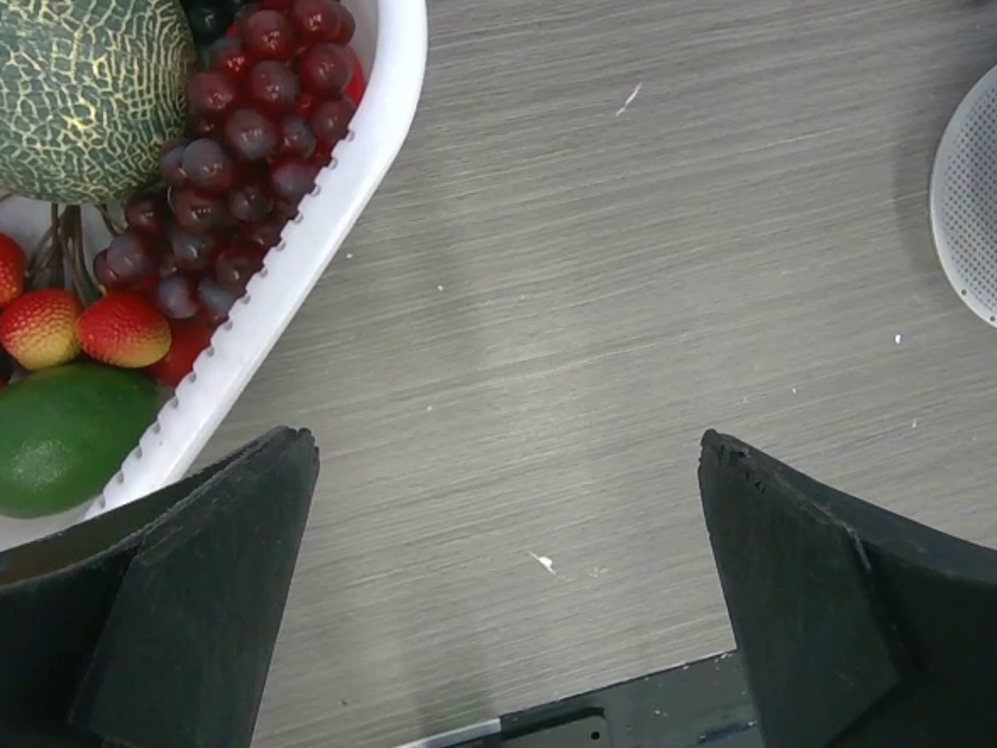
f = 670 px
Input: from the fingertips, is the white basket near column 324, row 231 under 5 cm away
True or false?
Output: False.
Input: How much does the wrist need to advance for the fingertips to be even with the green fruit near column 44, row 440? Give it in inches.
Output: 2.9 in.
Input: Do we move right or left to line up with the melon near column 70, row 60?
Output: Left.
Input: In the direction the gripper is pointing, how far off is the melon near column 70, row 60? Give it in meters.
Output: 0.167 m.
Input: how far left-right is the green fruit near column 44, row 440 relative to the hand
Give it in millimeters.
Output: Left by 201 mm.
